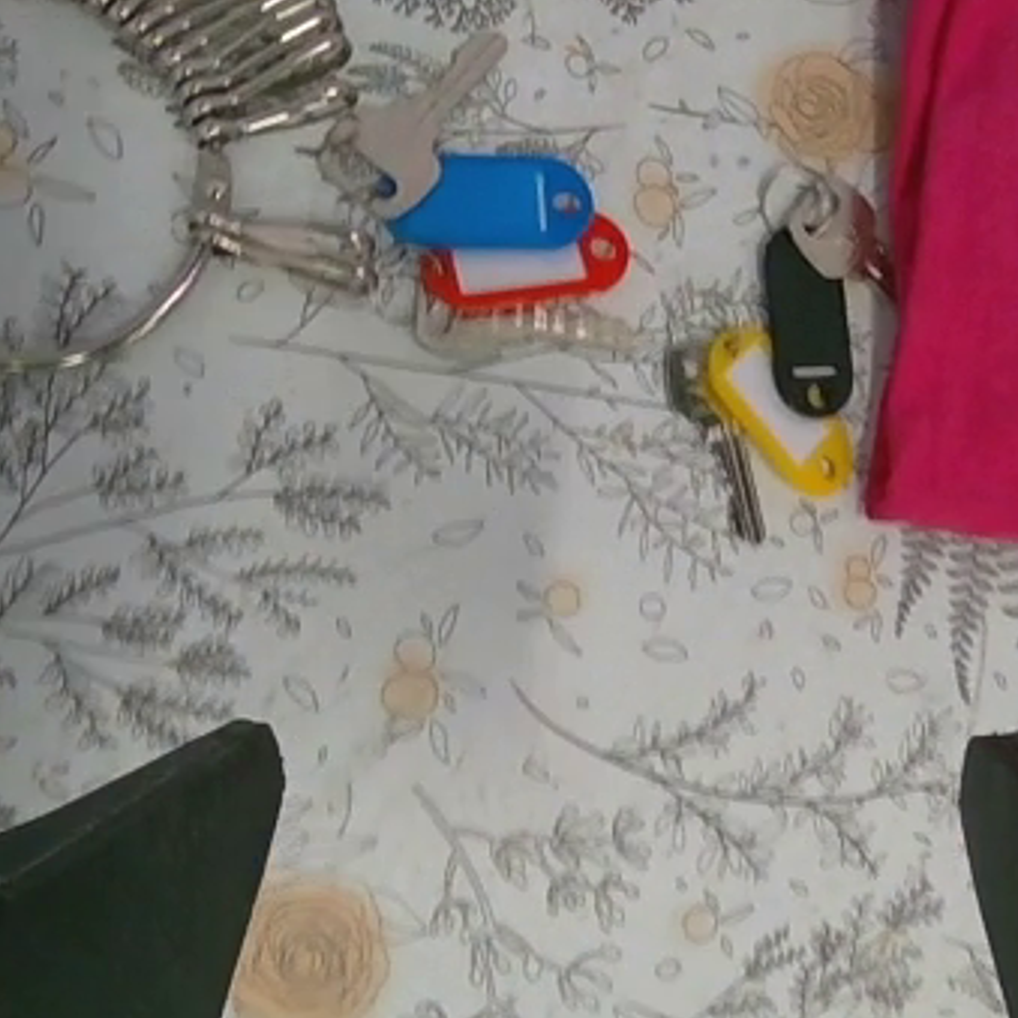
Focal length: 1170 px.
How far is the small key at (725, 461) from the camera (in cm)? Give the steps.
True span ≈ 5.2 cm
Endpoints: (674, 353), (764, 542)
Span in pixels = sqrt((764 - 674)^2 + (542 - 353)^2) = 209 px
Depth = focal length * true span / span in pixels = 1170 * 5.2 / 209 = 29.1 cm
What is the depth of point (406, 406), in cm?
26.7
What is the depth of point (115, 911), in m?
0.104
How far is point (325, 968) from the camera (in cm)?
26.8
